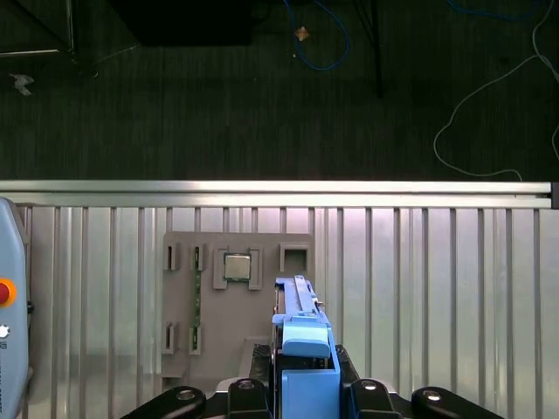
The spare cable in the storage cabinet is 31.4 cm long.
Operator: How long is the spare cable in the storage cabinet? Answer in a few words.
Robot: 31.4 cm
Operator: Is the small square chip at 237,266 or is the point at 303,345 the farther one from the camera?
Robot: small square chip
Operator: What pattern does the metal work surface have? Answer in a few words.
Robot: Parallel straight grooves
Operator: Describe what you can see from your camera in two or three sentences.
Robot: A ridged, silvery metal work surface holds a grey fixture with a small square chip and a narrow green stick seated in it. Blue and black gripper parts reach in from the bottom, and part of a light-blue device with a red button shows at the left edge. Beyond the work surface is a dark floor with some cables lying on it.
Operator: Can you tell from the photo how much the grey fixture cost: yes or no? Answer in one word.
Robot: No
